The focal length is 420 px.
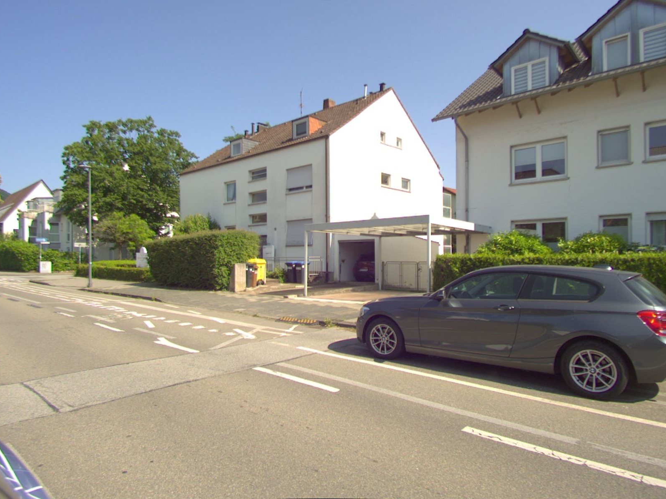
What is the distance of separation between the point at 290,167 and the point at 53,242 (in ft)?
122

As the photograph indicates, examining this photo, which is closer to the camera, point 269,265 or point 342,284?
point 342,284

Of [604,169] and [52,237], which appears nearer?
[604,169]

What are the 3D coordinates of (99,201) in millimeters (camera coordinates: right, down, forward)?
(-22207, -4424, 39181)

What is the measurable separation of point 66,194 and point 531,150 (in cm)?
4171

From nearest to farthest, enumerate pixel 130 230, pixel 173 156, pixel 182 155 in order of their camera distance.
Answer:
pixel 130 230
pixel 173 156
pixel 182 155

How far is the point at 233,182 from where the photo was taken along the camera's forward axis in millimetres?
27899

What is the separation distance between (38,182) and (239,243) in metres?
78.7

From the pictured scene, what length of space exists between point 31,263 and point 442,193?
36.7 m

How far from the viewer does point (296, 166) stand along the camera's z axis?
23303 mm

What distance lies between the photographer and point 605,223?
12241 mm

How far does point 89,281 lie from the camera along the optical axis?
2049 cm

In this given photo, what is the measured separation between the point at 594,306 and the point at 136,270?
2342cm

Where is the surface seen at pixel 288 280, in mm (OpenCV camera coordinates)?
(-2039, 1372, 18929)

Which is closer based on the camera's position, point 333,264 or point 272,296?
point 272,296

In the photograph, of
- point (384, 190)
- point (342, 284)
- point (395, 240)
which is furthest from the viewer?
point (384, 190)

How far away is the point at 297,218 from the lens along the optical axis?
914 inches

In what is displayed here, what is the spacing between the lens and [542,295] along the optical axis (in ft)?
16.1

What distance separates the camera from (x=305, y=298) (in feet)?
40.3

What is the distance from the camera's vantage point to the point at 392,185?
2605 cm

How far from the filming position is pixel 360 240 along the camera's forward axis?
23476mm

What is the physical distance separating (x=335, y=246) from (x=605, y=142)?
12270 mm

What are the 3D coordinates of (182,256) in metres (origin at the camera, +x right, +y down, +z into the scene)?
(-6.83, 0.32, 18.70)
